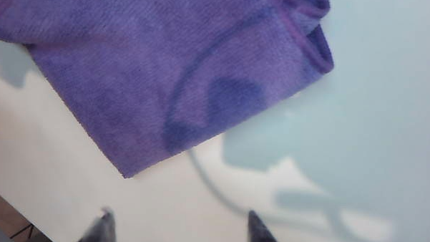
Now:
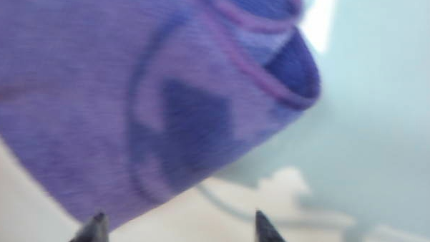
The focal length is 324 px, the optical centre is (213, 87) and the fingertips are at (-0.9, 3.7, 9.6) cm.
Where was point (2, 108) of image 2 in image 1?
[54, 57]
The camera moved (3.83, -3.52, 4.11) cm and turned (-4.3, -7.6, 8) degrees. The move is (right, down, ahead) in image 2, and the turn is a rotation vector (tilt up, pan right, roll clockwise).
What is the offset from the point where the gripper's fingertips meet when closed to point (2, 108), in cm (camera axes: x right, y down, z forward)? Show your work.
Same point in image 1: (54, 57)
Lens distortion: small
Without the rotation = (54, 57) rotated by (4.3, 7.6, -8) degrees = (99, 53)
Disparity in x = 99 - 2 = 97 px
Pixels from centre = 99 - 213 = -114 px
Depth = (focal length · move right - pixels from centre · move ahead) / disparity = (324 · 3.83 - (-114) · 4.11) / 97 = (1240.92 - (-468.54)) / 97 = 1709.46 / 97 = 17.6 cm
Right of the camera ≈ -11.3 cm
Down from the camera ≈ 1.2 cm
Offset = (right, down, depth) - fingertips = (-11.3, 1.2, 17.6) - (-0.9, 3.7, 9.6) = (-10.4, -2.5, 8.0) cm
Would the fingertips close on that exact spot? no
